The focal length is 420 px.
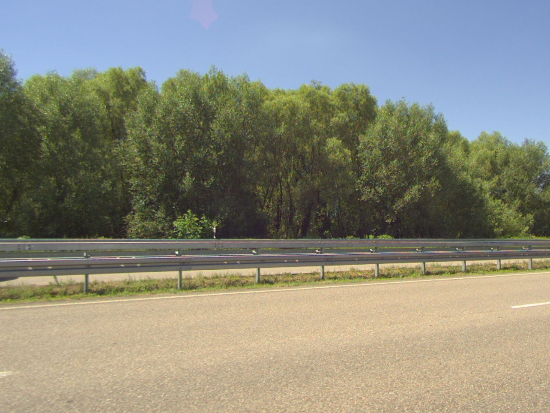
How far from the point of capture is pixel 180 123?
29.5m

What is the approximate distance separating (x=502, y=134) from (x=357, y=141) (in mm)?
21914

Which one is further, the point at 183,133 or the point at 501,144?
the point at 501,144

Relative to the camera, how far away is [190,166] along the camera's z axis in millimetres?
28834

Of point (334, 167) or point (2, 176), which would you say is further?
point (334, 167)

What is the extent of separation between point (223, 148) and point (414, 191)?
15862mm

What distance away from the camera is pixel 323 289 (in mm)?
9386

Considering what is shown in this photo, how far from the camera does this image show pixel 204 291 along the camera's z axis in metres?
8.96

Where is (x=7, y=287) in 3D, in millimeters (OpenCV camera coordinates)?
(-5433, 1592, 9018)

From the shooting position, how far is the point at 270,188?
3976cm

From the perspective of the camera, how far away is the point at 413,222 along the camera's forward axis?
36195 millimetres

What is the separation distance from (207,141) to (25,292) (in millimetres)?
20798

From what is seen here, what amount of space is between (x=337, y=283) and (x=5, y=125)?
21609 mm

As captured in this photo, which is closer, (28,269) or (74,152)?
(28,269)

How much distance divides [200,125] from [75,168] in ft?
26.7

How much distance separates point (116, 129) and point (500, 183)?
136 ft

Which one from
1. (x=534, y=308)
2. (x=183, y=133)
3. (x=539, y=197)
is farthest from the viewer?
(x=539, y=197)

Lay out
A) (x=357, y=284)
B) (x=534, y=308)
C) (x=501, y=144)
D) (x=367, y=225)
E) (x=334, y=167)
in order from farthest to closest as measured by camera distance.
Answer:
1. (x=501, y=144)
2. (x=334, y=167)
3. (x=367, y=225)
4. (x=357, y=284)
5. (x=534, y=308)

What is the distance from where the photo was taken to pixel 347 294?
8.57 meters

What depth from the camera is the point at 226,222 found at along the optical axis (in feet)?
105

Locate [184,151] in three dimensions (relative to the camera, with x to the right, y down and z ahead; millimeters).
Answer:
(-5928, -3483, 28714)

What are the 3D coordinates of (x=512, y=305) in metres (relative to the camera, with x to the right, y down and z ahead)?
(4.55, 1.82, 7.69)

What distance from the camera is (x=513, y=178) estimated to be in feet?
156
